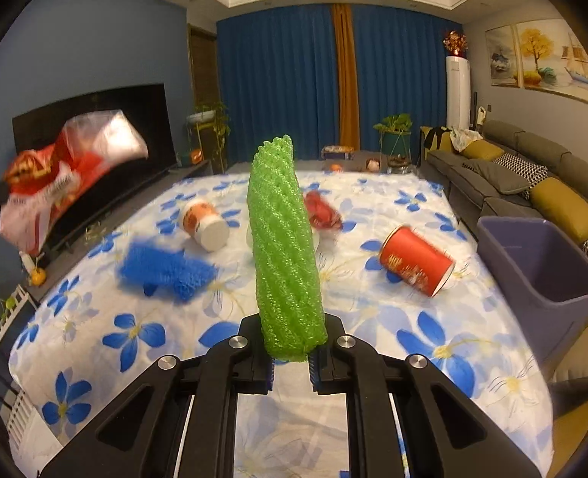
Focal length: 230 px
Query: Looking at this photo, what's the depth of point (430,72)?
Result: 2198 mm
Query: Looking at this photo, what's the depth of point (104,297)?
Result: 275 mm
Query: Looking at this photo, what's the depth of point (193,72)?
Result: 2188 mm
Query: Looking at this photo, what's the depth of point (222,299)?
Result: 276 mm
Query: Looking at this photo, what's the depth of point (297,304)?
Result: 74 mm
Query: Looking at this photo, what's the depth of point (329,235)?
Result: 346 mm
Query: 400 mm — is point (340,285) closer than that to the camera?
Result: yes
